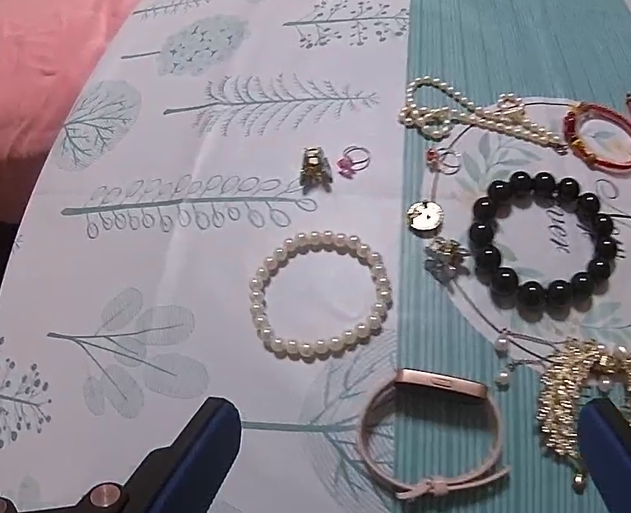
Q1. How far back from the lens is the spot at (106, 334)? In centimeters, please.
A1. 25.0 centimetres

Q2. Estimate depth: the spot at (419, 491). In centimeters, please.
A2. 17.4 centimetres

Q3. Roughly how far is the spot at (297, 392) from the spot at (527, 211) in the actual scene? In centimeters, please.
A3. 16.7 centimetres

